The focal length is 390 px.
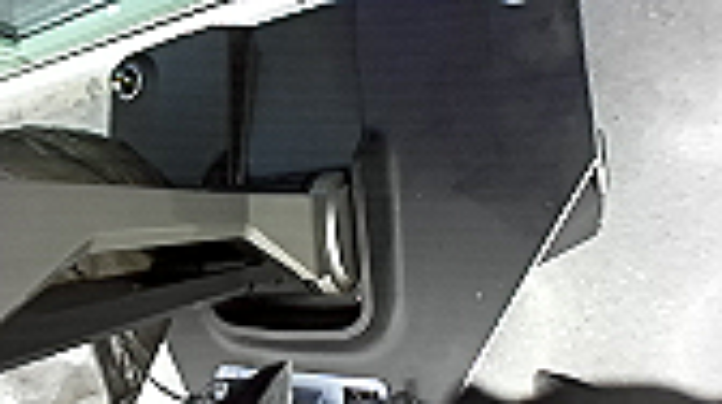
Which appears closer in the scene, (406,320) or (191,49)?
(406,320)

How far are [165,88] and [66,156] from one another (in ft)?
0.94

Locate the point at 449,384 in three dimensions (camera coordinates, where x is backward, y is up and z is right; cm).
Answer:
(-35.5, -16.8, 8.2)

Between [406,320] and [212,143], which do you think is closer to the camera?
[406,320]

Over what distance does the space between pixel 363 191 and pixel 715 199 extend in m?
0.56

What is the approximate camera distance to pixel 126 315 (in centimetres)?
19.5

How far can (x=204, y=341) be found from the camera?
0.49 m

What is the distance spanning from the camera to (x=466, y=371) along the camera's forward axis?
35.3 cm

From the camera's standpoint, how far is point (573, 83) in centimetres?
38.5

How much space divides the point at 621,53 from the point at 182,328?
76.0 cm

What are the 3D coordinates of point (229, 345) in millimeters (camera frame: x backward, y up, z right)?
(-490, -182, -164)

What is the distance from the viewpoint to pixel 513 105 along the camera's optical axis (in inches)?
15.82

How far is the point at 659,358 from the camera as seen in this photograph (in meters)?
0.58

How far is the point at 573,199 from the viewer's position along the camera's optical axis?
35.1 cm

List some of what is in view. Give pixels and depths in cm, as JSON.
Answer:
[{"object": "ground", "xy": [668, 238], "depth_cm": 60.6}]

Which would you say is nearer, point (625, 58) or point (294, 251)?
point (294, 251)

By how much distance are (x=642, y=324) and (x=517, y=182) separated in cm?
40.3

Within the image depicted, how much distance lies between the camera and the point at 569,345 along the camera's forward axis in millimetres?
628
